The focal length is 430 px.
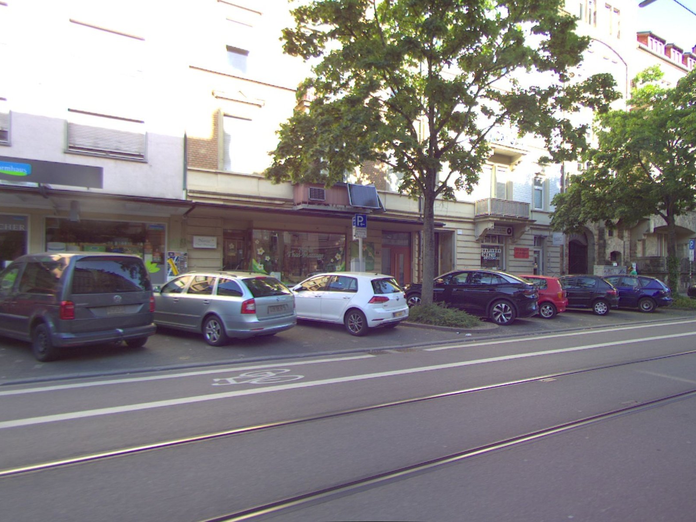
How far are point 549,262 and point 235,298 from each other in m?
21.8

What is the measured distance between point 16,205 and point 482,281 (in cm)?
1447

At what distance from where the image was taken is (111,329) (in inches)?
305

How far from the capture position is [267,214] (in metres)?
16.3

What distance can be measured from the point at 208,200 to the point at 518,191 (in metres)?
17.3

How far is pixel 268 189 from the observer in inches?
682

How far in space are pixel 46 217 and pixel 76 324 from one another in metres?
9.20

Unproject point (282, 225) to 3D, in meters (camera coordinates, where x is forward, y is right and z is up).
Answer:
(17.72, -2.66, 1.39)

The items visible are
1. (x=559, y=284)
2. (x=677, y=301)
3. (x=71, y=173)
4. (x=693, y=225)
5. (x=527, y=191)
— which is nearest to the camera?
(x=71, y=173)

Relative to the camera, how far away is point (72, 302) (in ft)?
24.2

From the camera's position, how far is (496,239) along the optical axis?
24017mm

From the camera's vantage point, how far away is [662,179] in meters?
15.8

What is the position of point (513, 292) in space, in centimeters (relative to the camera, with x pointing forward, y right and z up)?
(1242, 493, -91)

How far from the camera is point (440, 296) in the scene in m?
13.5

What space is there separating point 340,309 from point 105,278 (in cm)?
508

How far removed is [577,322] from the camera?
12.7 metres

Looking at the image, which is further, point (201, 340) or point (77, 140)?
point (77, 140)

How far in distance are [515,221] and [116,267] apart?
20081 mm

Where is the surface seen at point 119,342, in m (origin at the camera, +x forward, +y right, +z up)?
(8.88, -4.54, -1.56)

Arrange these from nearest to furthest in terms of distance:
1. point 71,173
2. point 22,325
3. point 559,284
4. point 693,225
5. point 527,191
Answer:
point 22,325 < point 71,173 < point 559,284 < point 527,191 < point 693,225

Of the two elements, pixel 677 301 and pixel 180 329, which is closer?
pixel 180 329

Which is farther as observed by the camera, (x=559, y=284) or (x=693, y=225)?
(x=693, y=225)

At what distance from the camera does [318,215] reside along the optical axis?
16.6 meters
